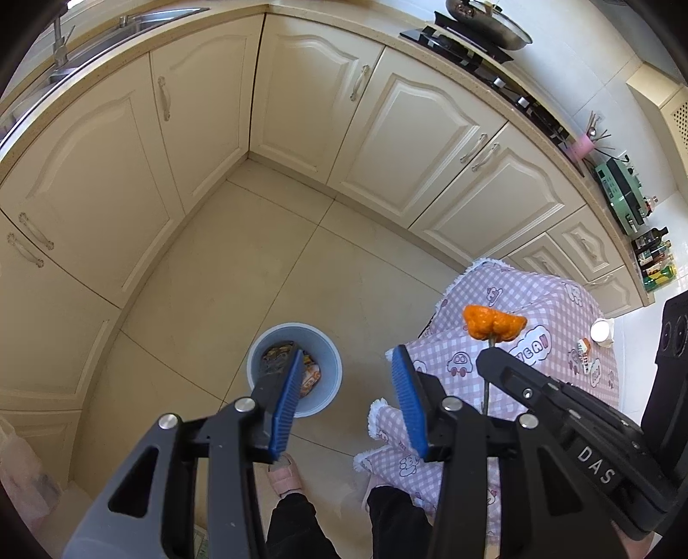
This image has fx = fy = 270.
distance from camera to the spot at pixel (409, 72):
54.5 centimeters
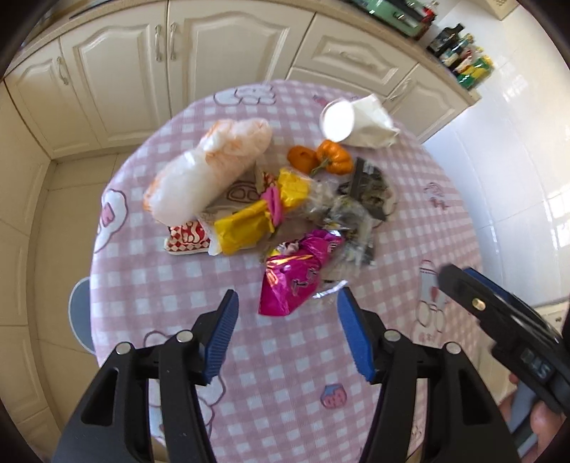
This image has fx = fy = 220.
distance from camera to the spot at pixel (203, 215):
14.9 centimeters
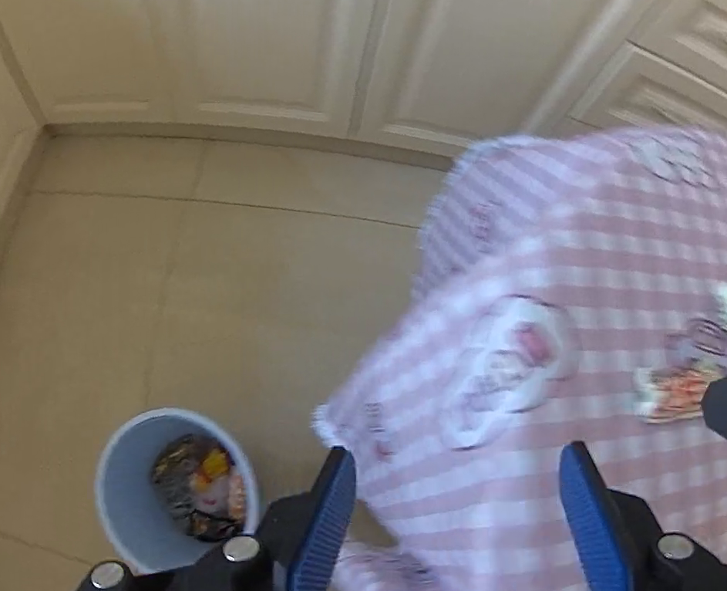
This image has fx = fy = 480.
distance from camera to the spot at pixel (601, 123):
82.7 centimeters
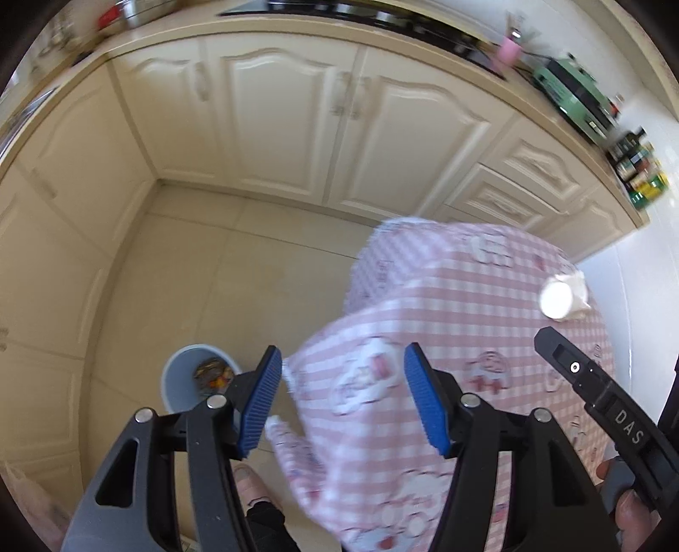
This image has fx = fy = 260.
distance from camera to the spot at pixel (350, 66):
44.8 centimeters
